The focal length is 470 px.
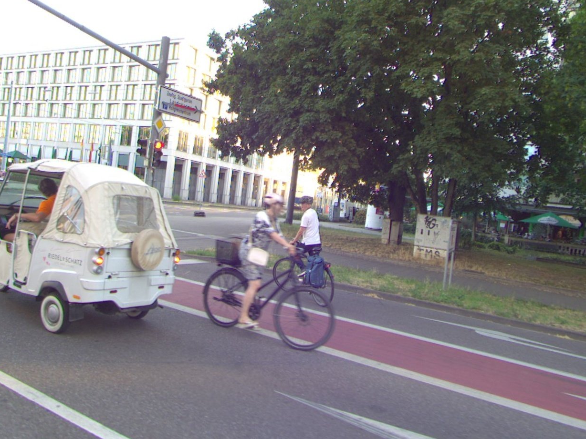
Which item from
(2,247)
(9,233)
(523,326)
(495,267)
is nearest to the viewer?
(2,247)

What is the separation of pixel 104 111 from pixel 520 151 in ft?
233

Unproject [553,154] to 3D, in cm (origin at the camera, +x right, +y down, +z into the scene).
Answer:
(962, -236, 1840)

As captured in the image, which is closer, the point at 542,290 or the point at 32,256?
the point at 32,256

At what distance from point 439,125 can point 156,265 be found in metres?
10.7

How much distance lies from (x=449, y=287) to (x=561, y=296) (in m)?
3.57

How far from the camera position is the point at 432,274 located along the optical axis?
591 inches

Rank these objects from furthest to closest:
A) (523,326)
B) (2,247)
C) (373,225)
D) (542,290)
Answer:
(373,225) > (542,290) > (523,326) > (2,247)

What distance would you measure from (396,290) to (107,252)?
766 cm

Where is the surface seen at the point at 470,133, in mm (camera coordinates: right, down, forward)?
(5046, -2393, 13999)

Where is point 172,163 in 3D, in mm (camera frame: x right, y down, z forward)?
(-17847, -8003, 67900)

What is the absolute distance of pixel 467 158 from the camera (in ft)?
45.1

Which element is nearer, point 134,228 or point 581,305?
point 134,228

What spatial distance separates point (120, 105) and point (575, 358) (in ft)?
246

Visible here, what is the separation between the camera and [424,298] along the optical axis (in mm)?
10287

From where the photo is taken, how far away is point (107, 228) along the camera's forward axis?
4.58 meters

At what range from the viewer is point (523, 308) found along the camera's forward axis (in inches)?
424

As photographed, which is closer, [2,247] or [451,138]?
[2,247]

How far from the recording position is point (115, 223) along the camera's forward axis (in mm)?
4698

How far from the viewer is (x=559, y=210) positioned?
46.2 metres

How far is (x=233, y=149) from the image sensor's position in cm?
1930

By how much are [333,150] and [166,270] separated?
33.8 feet

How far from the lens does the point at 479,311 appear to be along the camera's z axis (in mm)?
9863
